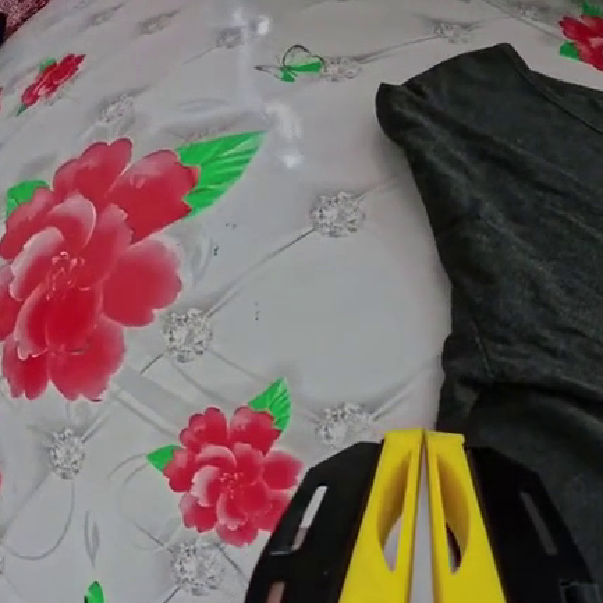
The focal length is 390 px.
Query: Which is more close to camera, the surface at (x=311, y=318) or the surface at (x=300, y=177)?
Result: The surface at (x=311, y=318)
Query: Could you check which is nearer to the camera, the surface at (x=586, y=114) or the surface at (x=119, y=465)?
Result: The surface at (x=119, y=465)
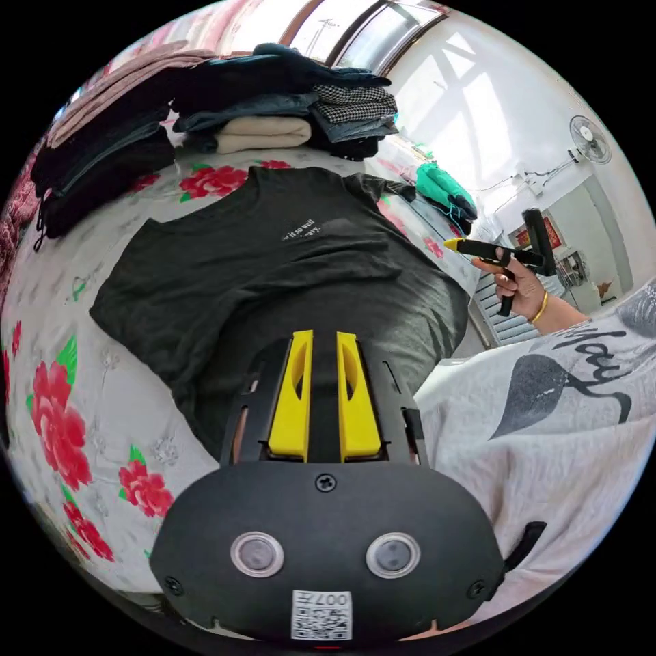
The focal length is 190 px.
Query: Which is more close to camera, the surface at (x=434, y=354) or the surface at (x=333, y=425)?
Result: The surface at (x=333, y=425)
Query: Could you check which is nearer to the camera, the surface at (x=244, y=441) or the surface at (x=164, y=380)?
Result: The surface at (x=244, y=441)
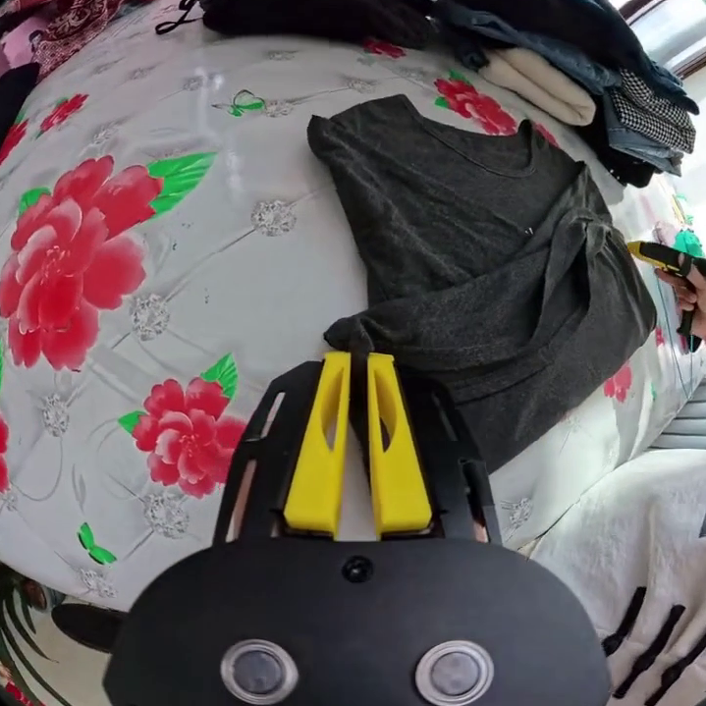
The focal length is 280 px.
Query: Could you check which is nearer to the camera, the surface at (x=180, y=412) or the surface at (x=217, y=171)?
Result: The surface at (x=180, y=412)
